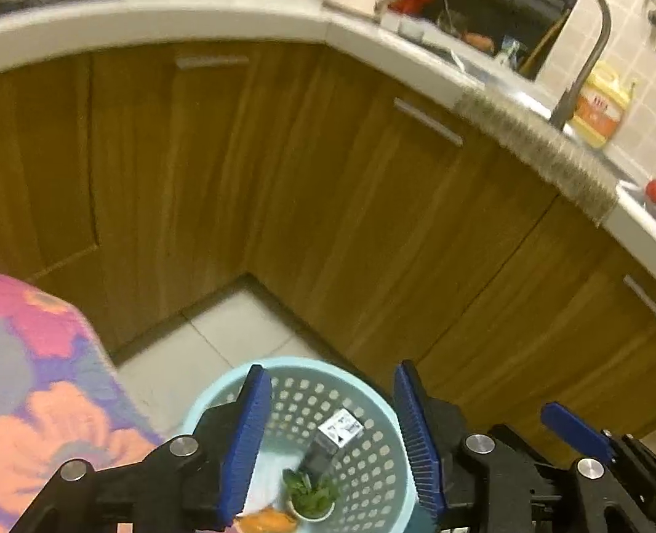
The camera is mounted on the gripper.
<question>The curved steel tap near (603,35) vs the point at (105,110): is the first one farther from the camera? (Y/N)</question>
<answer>Y</answer>
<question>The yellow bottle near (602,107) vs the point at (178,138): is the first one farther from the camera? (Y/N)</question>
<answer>Y</answer>
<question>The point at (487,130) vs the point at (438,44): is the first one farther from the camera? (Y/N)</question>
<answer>N</answer>
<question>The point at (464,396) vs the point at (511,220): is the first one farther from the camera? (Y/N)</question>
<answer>Y</answer>
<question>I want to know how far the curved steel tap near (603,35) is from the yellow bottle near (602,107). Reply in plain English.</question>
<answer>A straight line from the curved steel tap near (603,35) to the yellow bottle near (602,107) would be 207 millimetres long.</answer>
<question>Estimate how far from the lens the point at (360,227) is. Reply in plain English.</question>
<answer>The z-distance from the camera to the point at (360,227) is 795 millimetres.</answer>
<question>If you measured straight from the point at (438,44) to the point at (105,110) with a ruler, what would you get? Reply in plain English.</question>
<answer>The 3D distance between the point at (438,44) and the point at (105,110) comes to 912 millimetres.</answer>
